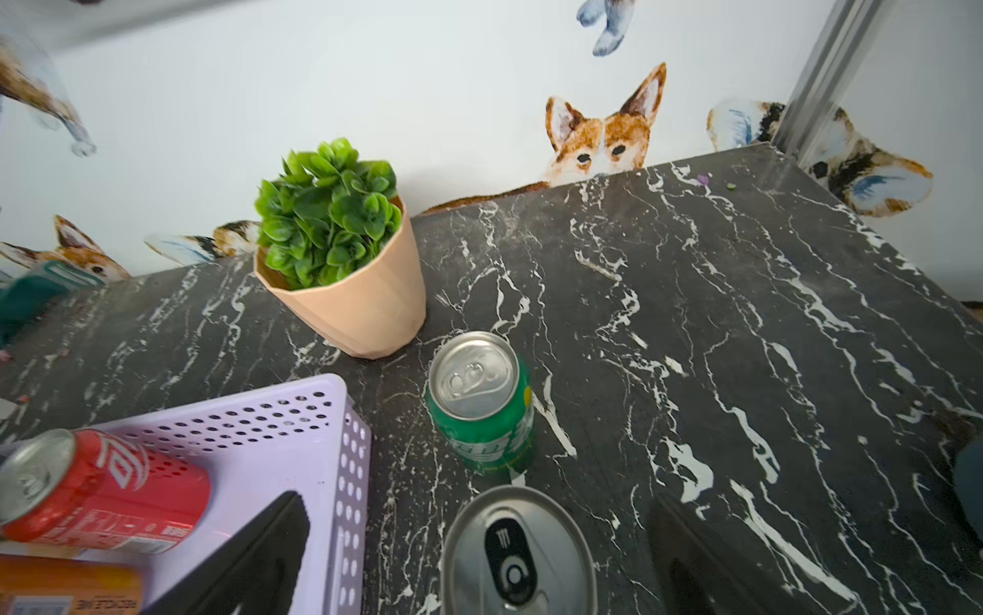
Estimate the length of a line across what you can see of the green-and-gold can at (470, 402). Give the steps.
True span ≈ 5.9 cm
Edges: (428, 402), (530, 402)
Span in pixels = 530 − 428 = 102 px
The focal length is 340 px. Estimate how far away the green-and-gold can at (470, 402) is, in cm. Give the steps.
Depth = focal length × true span ÷ span in pixels = 340 × 5.9 ÷ 102 = 19.7 cm
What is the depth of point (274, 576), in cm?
8.0
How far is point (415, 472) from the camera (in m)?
0.29
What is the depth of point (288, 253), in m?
0.28
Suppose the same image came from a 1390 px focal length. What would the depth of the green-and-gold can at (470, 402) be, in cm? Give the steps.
Depth = focal length × true span ÷ span in pixels = 1390 × 5.9 ÷ 102 = 80.4 cm
